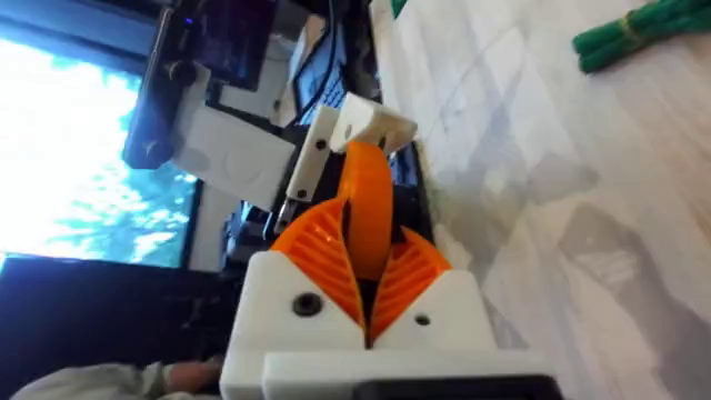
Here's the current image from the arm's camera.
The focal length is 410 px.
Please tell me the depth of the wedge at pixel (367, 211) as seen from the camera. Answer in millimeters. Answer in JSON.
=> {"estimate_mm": 181}
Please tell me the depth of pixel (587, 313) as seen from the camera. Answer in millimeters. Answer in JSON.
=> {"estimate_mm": 271}
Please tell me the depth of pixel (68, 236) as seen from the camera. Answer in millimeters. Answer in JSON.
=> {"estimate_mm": 2976}
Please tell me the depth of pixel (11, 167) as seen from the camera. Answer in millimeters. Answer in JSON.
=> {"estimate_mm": 2917}
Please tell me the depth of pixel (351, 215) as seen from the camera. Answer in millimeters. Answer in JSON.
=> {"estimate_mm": 181}
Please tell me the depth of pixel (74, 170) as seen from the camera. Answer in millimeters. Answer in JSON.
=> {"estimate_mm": 3091}
